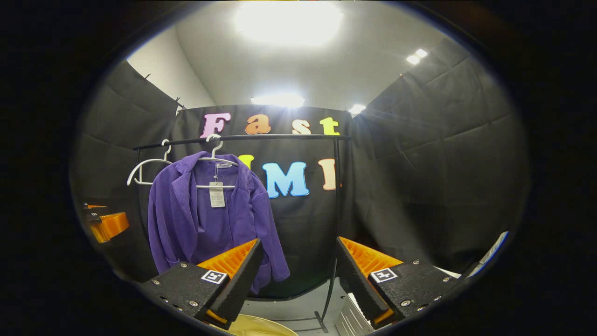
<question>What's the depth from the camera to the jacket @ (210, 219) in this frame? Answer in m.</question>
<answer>0.386 m</answer>
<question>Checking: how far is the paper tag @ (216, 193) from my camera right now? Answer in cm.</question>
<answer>42.4 cm</answer>
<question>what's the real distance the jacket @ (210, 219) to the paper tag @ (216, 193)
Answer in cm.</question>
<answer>9.6 cm</answer>
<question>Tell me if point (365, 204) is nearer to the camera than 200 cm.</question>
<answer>yes</answer>
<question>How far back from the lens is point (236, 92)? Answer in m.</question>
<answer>2.462 m</answer>
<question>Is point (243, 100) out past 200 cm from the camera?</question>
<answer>yes</answer>
